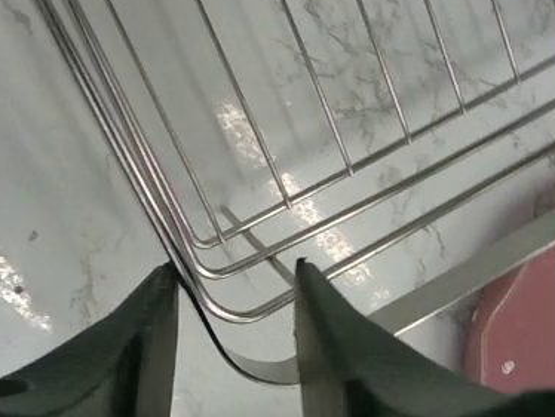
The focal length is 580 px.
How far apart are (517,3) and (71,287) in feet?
0.802

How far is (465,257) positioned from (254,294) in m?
0.112

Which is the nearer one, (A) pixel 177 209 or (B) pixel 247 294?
(A) pixel 177 209

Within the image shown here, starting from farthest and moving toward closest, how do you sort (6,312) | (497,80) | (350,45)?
(497,80) > (350,45) > (6,312)

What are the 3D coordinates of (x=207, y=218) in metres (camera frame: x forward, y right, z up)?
(0.250, -0.031, -0.004)

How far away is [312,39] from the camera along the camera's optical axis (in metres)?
0.253

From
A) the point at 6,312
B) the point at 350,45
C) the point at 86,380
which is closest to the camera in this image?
the point at 86,380

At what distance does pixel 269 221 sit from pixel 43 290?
0.327 feet

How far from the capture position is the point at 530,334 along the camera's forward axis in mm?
310

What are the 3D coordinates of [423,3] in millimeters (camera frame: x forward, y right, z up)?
(268, 66, 94)

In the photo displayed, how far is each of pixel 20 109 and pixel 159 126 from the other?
0.054 m

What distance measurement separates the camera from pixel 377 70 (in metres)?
0.266

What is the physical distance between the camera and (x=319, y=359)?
102 millimetres

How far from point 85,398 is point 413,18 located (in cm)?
24.4

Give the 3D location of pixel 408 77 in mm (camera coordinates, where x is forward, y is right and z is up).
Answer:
(272, 60, 60)

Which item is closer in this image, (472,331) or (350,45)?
(350,45)

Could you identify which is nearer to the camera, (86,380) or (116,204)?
(86,380)

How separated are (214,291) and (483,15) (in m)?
0.181

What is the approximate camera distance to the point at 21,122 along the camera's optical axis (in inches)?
8.58

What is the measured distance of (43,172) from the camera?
8.81 inches

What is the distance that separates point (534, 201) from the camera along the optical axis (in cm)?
30.9

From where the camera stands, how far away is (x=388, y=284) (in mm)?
287

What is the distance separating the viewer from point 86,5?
8.63 inches
